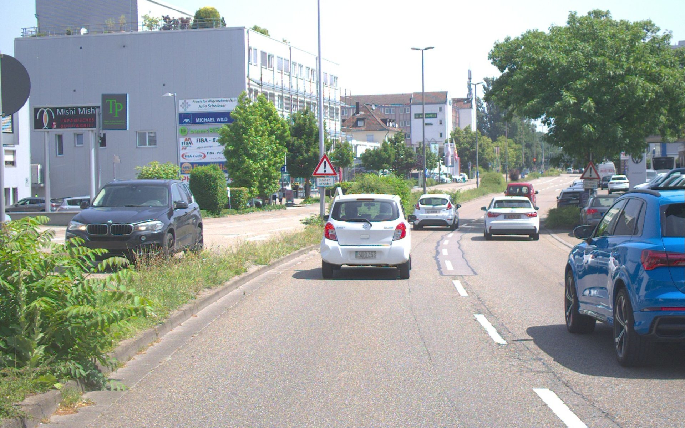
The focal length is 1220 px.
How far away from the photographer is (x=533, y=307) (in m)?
16.3

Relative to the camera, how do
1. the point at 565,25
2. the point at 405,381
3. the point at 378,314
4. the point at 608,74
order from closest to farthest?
the point at 405,381
the point at 378,314
the point at 608,74
the point at 565,25

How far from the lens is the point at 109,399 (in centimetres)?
899

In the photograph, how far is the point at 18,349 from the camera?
9.05m

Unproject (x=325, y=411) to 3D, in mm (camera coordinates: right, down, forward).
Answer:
(-104, 1406, 8571)

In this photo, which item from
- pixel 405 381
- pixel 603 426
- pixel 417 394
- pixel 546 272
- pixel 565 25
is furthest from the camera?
pixel 565 25

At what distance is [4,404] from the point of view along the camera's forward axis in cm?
763

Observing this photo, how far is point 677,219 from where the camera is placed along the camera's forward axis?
1021 cm

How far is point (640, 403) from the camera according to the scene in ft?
29.5

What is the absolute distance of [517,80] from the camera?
5571 centimetres

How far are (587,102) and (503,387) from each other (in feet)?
133

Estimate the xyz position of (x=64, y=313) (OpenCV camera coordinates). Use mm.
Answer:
(-2059, 773, 9136)

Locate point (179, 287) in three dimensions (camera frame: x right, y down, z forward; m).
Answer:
(-2.11, 1.01, 16.03)

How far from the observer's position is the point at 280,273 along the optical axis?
75.1ft

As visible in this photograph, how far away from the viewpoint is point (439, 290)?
62.5 feet

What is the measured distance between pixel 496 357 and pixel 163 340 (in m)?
3.39

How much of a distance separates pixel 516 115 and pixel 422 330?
47.0 metres

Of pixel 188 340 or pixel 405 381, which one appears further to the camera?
pixel 188 340

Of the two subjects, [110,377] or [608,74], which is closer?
[110,377]

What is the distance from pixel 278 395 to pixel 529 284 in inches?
469

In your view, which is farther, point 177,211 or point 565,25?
point 565,25

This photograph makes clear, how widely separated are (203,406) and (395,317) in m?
6.46

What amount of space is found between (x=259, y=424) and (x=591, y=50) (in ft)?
130
